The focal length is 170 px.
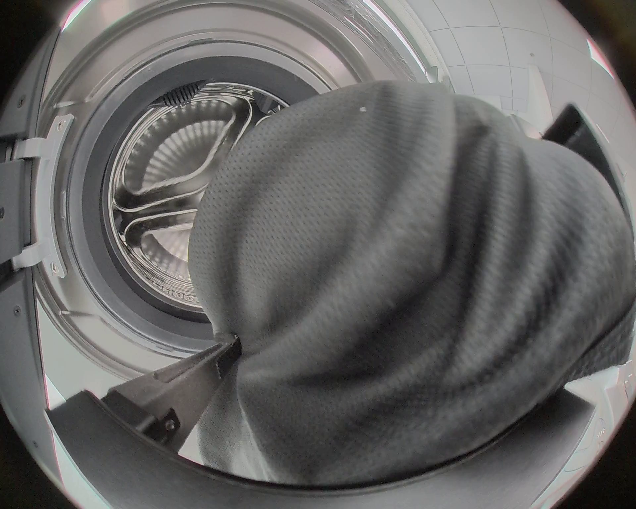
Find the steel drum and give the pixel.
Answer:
(159,186)

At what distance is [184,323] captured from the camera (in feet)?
0.52

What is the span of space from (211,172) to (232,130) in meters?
0.12

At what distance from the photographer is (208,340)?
0.520ft

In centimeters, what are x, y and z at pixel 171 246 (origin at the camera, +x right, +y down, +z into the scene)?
(-34.3, -1.5, 32.6)

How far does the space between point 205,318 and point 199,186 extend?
0.28 m

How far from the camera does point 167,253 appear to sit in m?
0.32

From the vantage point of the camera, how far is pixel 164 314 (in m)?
0.15

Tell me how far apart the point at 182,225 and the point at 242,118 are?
11.68 inches

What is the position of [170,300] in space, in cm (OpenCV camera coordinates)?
(-18.6, 6.0, 17.1)

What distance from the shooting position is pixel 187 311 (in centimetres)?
18.1

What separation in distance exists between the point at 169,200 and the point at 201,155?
4.86 inches

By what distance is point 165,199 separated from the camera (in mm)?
287

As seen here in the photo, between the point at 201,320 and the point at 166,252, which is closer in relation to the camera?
the point at 201,320

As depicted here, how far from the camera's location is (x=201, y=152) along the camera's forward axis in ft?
1.00

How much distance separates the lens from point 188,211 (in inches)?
12.78

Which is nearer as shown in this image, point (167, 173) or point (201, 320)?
point (201, 320)
